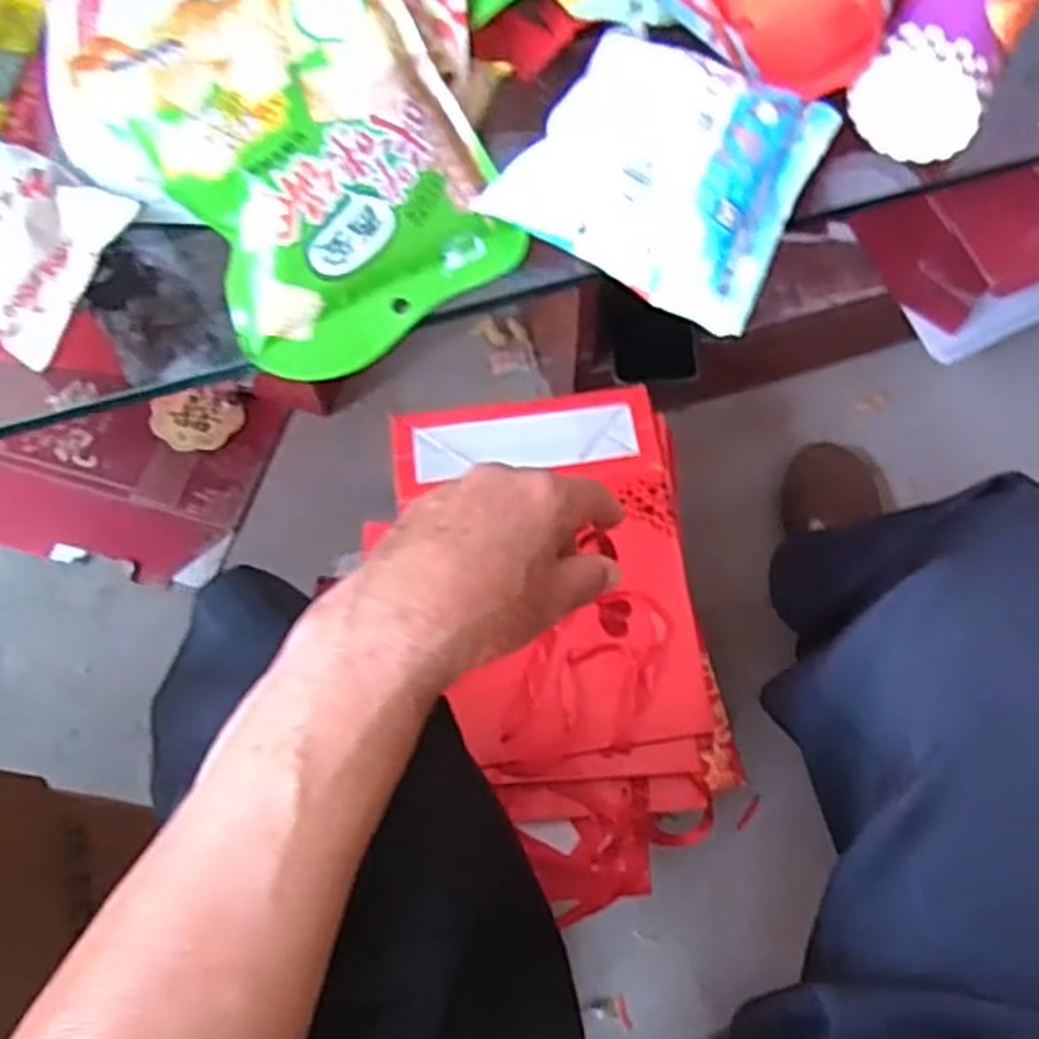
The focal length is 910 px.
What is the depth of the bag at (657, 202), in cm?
38.9
